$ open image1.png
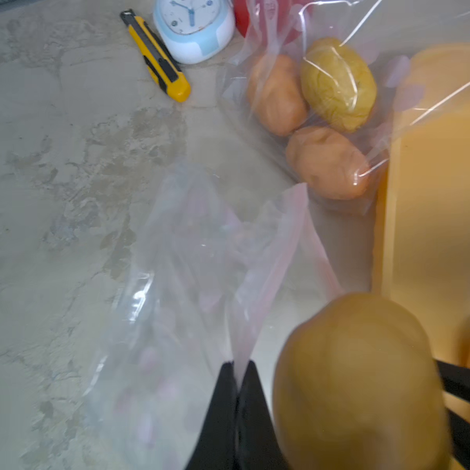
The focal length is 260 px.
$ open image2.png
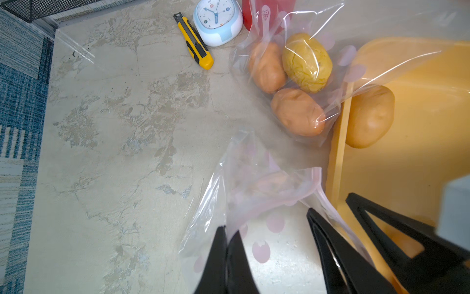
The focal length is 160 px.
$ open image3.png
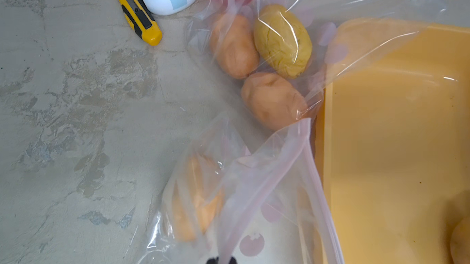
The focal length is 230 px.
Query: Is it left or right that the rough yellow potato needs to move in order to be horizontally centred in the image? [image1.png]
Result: left
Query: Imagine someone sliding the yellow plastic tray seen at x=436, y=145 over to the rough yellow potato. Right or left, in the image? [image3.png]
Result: left
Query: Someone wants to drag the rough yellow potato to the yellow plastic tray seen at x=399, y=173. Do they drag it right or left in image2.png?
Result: right
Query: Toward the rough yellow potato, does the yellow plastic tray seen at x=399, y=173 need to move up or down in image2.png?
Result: up
